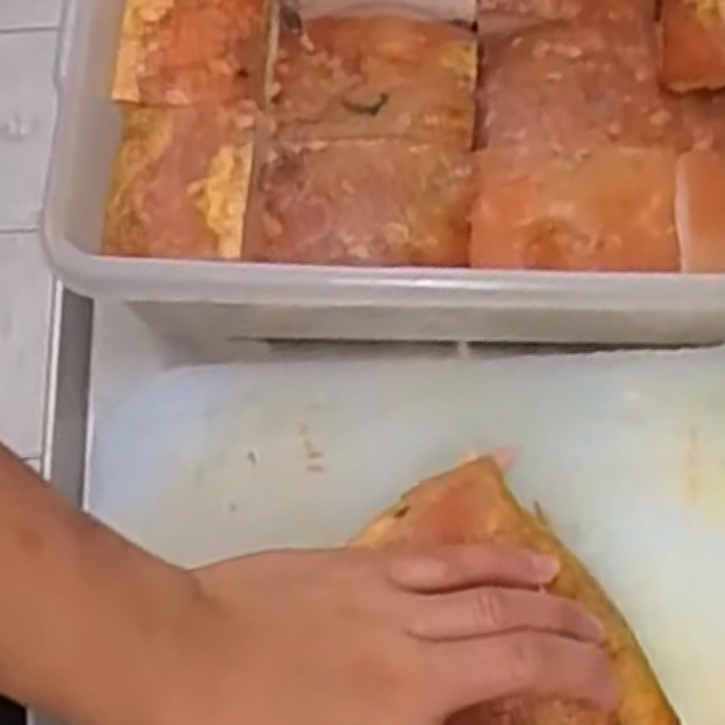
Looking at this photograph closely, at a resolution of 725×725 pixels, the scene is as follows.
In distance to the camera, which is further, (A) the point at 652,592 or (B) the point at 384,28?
(B) the point at 384,28

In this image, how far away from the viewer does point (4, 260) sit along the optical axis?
1494 millimetres

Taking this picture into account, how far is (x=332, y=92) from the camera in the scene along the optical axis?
0.502 metres

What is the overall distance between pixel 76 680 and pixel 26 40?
1370 millimetres

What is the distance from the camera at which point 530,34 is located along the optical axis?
0.512 metres

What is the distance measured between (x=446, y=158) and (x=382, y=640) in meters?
0.215

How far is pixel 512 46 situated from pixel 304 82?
94mm

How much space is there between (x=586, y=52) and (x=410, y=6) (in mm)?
81

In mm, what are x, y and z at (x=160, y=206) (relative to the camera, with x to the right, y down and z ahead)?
(-79, -61, 463)

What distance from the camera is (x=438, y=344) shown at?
0.509 meters

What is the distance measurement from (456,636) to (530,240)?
0.181 m

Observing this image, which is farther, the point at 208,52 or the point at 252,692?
the point at 208,52

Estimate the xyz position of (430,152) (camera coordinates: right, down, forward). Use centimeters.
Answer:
(2.9, -8.8, 48.4)

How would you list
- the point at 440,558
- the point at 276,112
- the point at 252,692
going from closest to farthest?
the point at 252,692
the point at 440,558
the point at 276,112

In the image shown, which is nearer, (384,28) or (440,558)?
(440,558)

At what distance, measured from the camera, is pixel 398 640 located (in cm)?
36.2

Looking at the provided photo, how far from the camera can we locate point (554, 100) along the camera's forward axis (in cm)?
49.8

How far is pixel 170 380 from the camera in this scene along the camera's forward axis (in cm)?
49.0

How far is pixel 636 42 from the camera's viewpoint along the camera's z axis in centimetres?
50.3

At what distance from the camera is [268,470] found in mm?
475

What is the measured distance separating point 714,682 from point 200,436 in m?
0.228

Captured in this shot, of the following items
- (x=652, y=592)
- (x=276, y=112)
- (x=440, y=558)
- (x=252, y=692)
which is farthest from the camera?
(x=276, y=112)

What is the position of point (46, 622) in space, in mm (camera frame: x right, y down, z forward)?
(-90, 74, 334)
